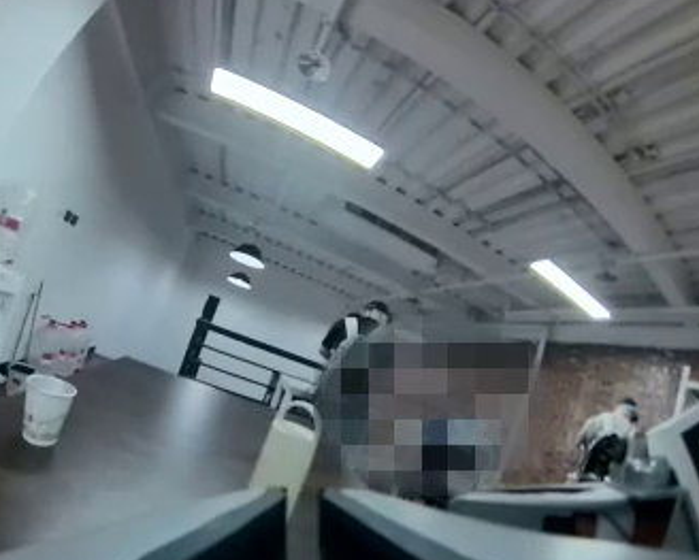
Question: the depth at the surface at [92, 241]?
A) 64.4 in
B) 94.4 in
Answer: B) 94.4 in

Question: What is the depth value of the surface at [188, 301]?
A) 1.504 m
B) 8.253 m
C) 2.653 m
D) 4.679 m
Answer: D) 4.679 m

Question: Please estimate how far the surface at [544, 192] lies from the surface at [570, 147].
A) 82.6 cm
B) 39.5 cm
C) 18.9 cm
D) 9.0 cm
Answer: A) 82.6 cm

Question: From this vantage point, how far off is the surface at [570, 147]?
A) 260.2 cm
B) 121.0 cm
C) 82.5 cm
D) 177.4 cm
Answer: D) 177.4 cm

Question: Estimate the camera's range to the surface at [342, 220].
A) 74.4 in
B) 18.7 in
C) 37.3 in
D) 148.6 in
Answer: D) 148.6 in

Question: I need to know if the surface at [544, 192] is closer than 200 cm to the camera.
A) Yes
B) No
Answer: B) No

